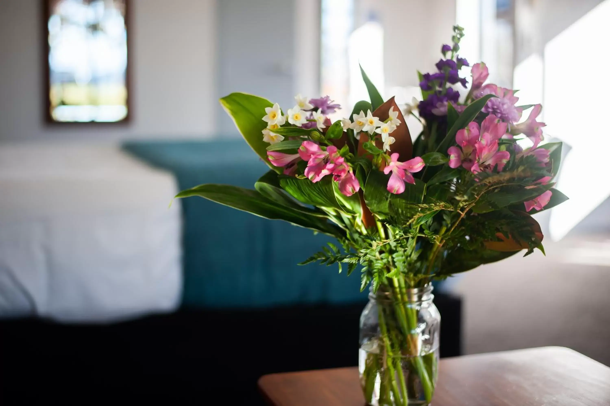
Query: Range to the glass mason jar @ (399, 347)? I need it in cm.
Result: It's 128.9 cm away.
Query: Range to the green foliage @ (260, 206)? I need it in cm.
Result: It's 133.9 cm away.
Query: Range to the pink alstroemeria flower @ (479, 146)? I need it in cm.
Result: It's 118.2 cm away.
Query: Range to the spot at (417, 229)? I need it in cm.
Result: It's 123.3 cm away.
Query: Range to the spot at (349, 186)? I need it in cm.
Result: It's 117.1 cm away.
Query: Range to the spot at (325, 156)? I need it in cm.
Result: It's 116.5 cm away.
